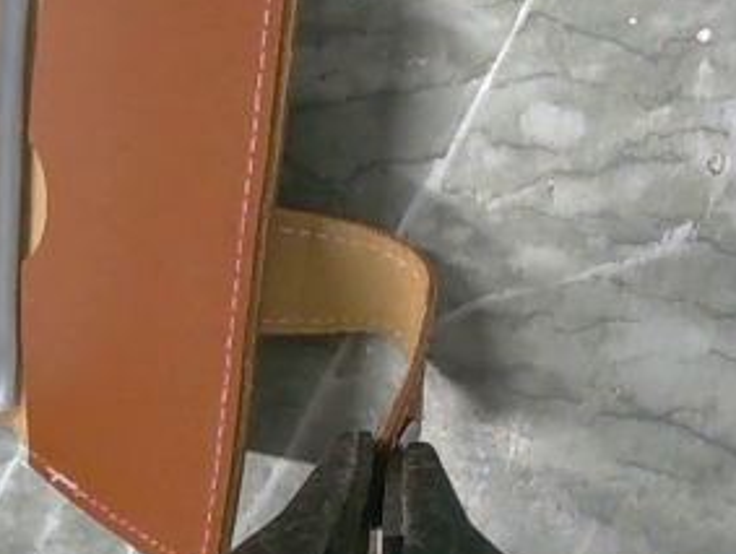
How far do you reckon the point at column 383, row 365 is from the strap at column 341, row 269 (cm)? Approx. 1.9 cm.
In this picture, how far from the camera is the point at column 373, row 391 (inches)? Approx. 7.1 in.
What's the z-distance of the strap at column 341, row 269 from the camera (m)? Approx. 0.171 m.
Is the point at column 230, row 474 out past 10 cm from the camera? Yes.
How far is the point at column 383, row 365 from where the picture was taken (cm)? Approx. 17.8 cm.
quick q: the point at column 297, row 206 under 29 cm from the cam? Yes.
